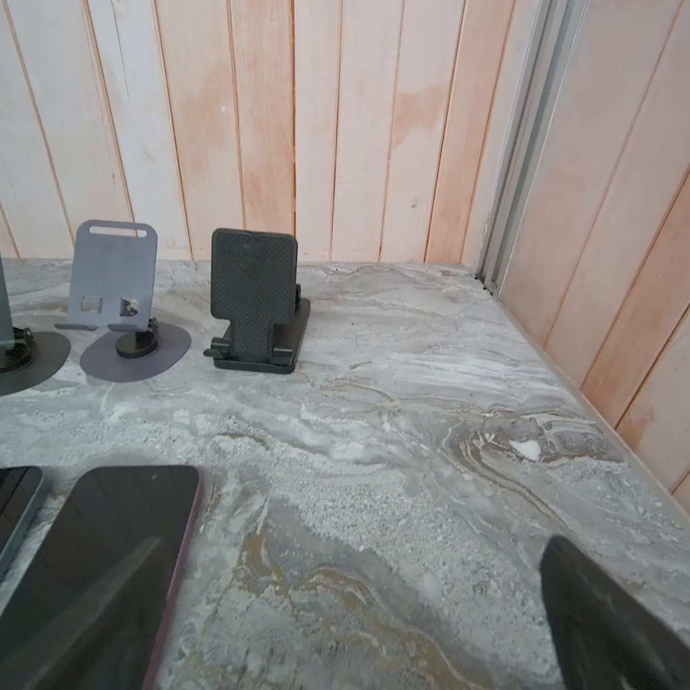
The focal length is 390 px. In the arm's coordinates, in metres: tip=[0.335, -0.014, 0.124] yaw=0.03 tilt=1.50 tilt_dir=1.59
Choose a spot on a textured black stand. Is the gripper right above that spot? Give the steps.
Textured black stand: pixel (255, 288)
Where the gripper would land: below the image
Error right in the image ~ -0.084 m
Error up in the image ~ 0.236 m
Image right, in the arm's axes = (cos(yaw), sin(yaw)) = (cos(0.03), sin(0.03)) = (1.000, 0.030)
Image up, in the arm's axes = (-sin(yaw), cos(yaw)) = (-0.030, 1.000)
Move = error right * image right + error up * image up = -0.084 * (1.000, 0.030) + 0.236 * (-0.030, 1.000) = (-0.091, 0.233) m
Goal = tip + move = (0.335, -0.014) + (-0.091, 0.233) = (0.244, 0.219) m
Distance to move = sqrt((-0.091)**2 + 0.233**2) = 0.250 m
Lined up (within 0.02 m)? 0.250 >= 0.02, so no
